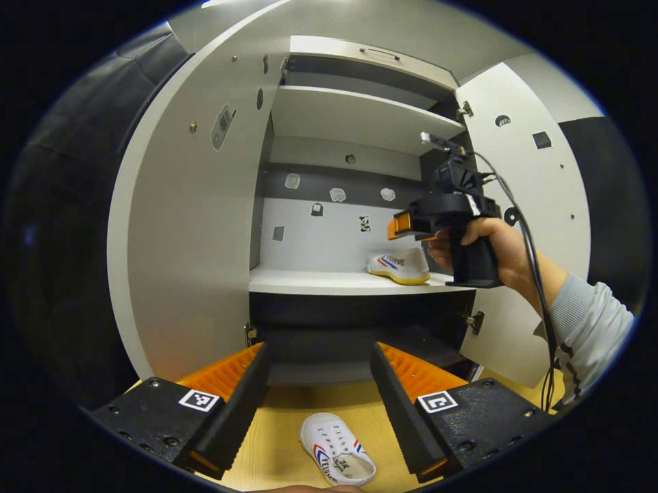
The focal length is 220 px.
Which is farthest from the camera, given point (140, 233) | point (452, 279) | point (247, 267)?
point (452, 279)

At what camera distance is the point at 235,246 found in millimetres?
235

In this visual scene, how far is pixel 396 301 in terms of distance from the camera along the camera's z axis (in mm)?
618

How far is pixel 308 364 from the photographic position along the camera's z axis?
35.3 cm

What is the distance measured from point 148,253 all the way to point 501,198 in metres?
0.520

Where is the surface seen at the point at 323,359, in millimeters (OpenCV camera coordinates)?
(-8, 251, 375)

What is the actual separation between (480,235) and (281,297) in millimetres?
480

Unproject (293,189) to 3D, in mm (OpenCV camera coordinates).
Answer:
(-98, -183, 590)

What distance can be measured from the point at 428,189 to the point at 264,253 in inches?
21.66

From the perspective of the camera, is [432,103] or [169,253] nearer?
[169,253]

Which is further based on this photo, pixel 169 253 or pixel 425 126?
pixel 425 126

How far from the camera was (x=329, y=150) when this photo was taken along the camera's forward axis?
60.2cm

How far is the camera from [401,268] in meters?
0.391

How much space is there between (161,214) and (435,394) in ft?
0.520

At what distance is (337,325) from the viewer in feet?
1.871

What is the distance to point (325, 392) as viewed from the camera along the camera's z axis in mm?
392

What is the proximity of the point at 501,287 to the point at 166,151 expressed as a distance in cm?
50.9

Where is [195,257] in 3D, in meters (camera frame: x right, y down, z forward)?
(-0.092, 0.009, 0.131)

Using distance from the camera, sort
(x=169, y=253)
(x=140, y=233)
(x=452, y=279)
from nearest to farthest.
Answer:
(x=140, y=233) → (x=169, y=253) → (x=452, y=279)

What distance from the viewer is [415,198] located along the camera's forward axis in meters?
0.664

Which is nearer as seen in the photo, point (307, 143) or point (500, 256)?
point (500, 256)

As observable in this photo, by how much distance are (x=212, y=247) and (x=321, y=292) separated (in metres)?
0.205

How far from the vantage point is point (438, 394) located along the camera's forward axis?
6.5 cm
